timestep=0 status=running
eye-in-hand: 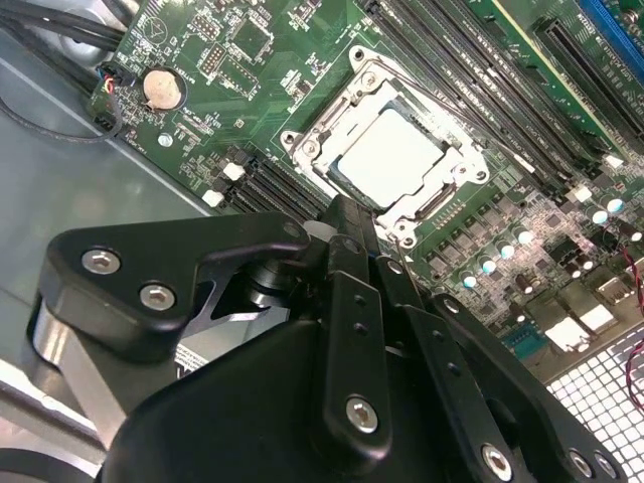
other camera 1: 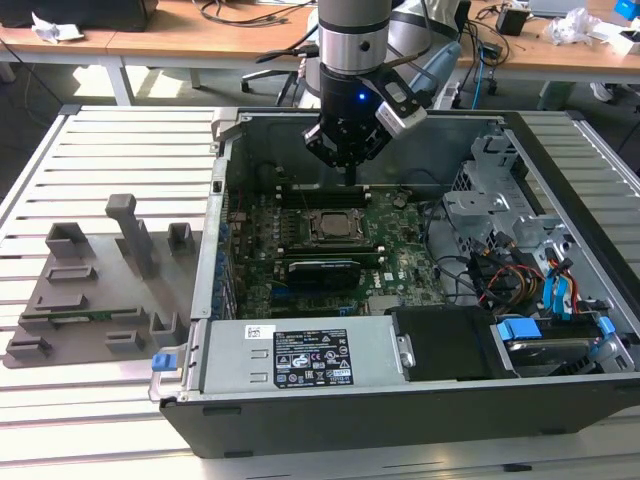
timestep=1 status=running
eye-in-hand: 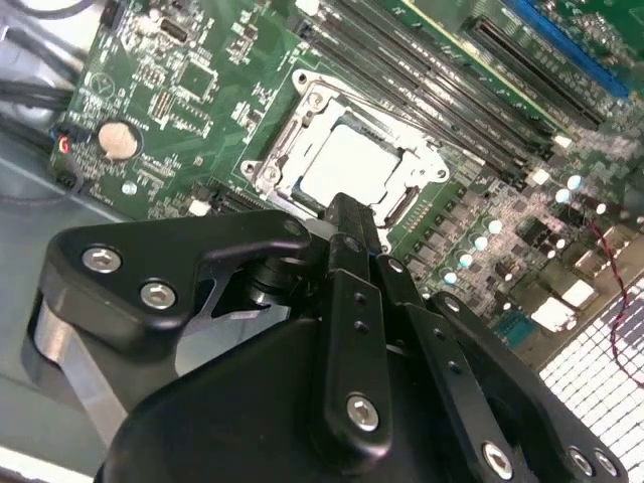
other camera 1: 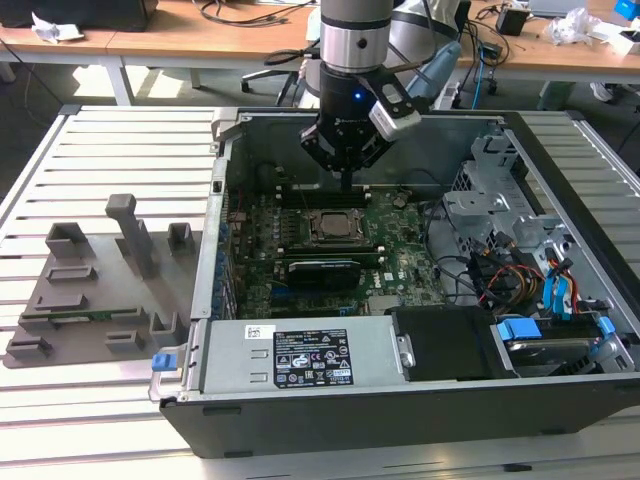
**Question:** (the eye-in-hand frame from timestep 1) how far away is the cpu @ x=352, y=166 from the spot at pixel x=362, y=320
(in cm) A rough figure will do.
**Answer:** 15 cm

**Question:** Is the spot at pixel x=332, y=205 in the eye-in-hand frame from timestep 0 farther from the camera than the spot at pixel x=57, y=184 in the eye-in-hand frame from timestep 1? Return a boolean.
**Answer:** False

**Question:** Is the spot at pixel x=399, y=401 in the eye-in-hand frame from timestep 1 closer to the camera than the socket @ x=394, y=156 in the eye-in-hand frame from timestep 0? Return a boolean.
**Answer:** True

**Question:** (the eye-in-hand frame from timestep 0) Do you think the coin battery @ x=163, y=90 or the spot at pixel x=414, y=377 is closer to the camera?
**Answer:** The spot at pixel x=414, y=377

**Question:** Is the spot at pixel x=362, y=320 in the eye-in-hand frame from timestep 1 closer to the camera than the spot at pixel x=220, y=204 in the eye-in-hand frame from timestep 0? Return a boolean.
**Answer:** True

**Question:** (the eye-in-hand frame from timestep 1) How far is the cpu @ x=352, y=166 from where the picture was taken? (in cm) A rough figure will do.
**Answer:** 22 cm

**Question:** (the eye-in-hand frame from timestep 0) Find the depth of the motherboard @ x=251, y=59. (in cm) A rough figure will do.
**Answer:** 21 cm

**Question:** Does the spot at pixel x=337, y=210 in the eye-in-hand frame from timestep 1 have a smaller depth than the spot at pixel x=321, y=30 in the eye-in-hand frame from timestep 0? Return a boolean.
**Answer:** True

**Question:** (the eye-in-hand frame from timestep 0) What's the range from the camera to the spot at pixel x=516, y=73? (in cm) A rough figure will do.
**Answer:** 20 cm

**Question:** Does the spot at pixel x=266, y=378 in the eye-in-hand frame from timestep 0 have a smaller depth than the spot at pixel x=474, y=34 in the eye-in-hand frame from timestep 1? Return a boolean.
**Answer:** True

